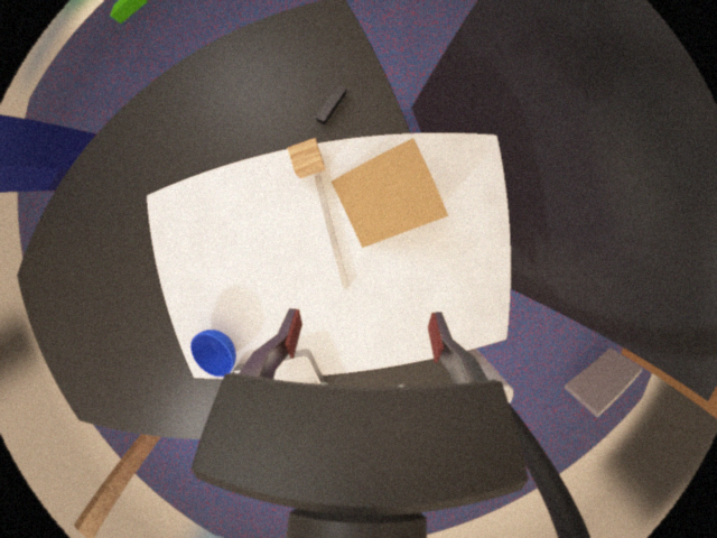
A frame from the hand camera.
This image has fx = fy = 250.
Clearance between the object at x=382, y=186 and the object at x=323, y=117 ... 87 millimeters
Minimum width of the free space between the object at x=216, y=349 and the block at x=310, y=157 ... 279 millimeters
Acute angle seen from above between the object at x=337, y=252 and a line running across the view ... 76°
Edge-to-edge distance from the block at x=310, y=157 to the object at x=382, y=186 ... 19 millimeters
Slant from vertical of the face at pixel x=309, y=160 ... 89°
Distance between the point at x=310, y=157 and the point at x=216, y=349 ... 371 millimeters
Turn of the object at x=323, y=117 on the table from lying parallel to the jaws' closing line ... 62°
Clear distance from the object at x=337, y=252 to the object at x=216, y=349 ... 212 millimeters
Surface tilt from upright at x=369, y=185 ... 61°
